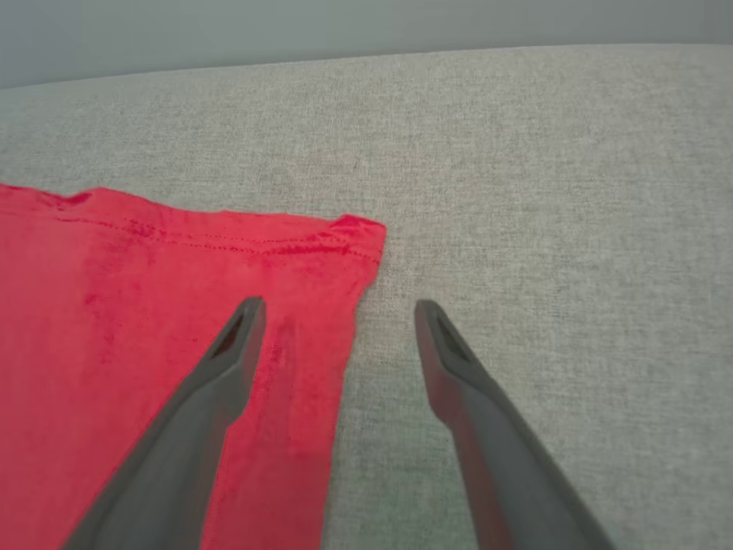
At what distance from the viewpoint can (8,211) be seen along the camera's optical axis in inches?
6.73

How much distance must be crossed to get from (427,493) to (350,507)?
0.086ft

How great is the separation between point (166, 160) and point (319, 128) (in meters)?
0.080

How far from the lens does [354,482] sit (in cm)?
12.9

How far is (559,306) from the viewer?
14.8 centimetres

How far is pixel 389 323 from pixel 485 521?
85mm

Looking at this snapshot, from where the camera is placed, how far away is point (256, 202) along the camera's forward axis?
16.8 cm

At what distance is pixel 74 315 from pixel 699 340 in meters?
0.247

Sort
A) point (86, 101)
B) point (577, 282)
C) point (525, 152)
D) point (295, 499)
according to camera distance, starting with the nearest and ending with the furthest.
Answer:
point (295, 499) → point (577, 282) → point (525, 152) → point (86, 101)

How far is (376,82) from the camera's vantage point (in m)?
0.196

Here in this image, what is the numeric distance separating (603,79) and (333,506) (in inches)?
8.84

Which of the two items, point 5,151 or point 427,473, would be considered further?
point 5,151

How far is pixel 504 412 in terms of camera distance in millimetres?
74

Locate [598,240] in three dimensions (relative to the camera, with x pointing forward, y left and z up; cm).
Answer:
(15.7, -9.1, 1.4)

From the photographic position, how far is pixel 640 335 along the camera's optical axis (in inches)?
5.67

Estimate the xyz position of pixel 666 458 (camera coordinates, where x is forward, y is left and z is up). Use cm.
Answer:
(13.1, -9.9, -6.1)

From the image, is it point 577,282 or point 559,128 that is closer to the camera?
point 577,282

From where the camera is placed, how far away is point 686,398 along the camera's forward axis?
0.137 metres

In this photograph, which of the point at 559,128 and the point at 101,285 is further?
the point at 559,128

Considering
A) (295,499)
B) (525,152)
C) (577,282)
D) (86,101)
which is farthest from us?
(86,101)

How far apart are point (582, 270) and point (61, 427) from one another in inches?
8.42

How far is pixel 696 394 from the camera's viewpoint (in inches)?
5.41

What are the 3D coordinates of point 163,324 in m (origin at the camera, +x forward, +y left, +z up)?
(0.148, 0.085, -0.021)
